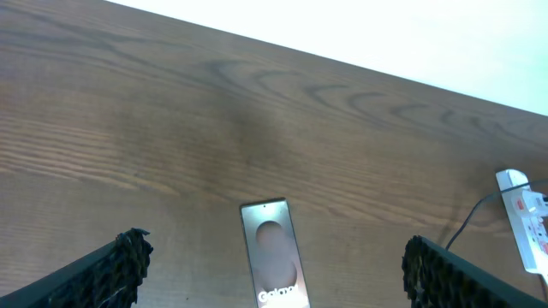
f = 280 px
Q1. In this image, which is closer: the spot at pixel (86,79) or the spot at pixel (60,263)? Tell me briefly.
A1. Looks like the spot at pixel (60,263).

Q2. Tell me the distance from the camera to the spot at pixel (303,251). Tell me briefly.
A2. 43.2 cm from the camera.

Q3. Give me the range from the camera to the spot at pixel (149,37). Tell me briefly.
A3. Somewhere near 51.5 cm.

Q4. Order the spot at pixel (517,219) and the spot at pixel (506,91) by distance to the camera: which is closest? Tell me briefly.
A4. The spot at pixel (517,219), by the look of it.

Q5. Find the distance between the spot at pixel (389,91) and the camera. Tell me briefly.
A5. That's 62.6 cm.

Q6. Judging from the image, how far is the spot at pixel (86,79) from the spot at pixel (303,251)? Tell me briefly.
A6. It comes to 44.6 cm.

